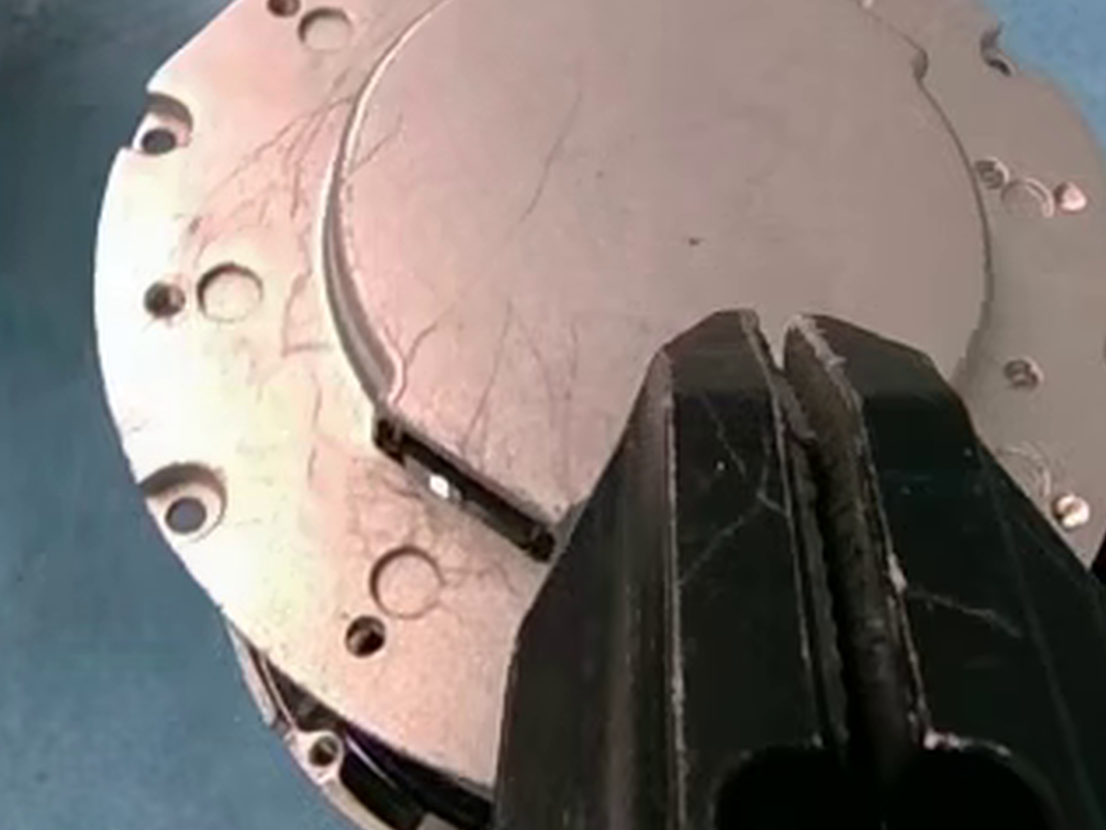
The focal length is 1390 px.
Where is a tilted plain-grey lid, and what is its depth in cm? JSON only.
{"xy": [596, 222], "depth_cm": 11.3}
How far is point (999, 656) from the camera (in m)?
0.06
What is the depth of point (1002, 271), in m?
0.12
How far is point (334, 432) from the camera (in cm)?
10.7
